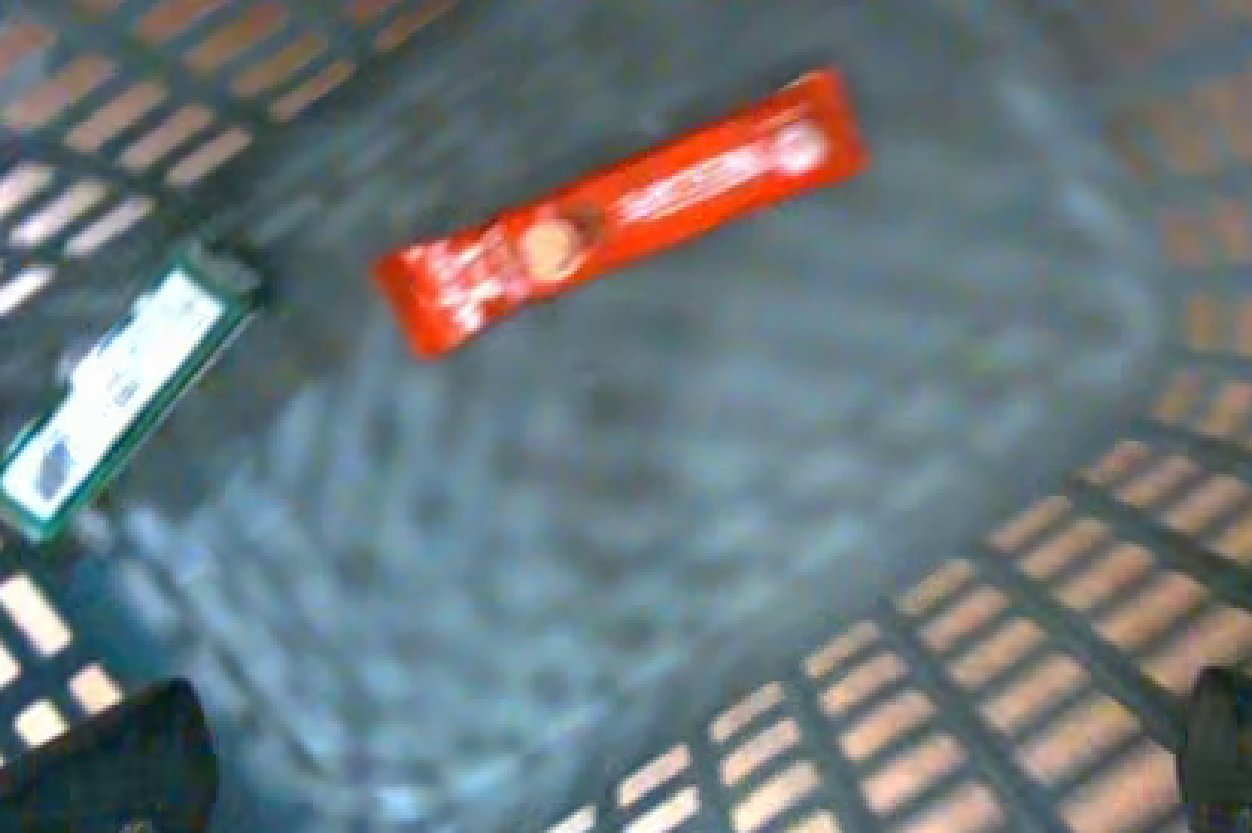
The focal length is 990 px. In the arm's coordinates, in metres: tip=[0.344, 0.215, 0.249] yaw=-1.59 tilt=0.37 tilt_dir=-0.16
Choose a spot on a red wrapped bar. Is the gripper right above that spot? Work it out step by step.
Red wrapped bar: pixel (627, 208)
Going straight down, the gripper lands at: (660, 419)
Offset right in the picture ≈ -0.011 m
Offset up in the picture ≈ 0.069 m
Picture right, in the arm's axes = (cos(yaw), sin(yaw)) = (cos(-1.59), sin(-1.59)) = (-0.019, -1.000)
Picture up, in the arm's axes = (-sin(yaw), cos(yaw)) = (1.000, -0.019)
Move = offset right × picture right + offset up × picture up = -0.011 × (-0.019, -1.000) + 0.069 × (1.000, -0.019) = (0.069, 0.010) m
Target = tip + move = (0.344, 0.215) + (0.069, 0.010) = (0.413, 0.225) m
Distance to move = √(0.069² + 0.010²) = 0.070 m
Lined up (within 0.02 m)? 0.070 ≥ 0.02, so no
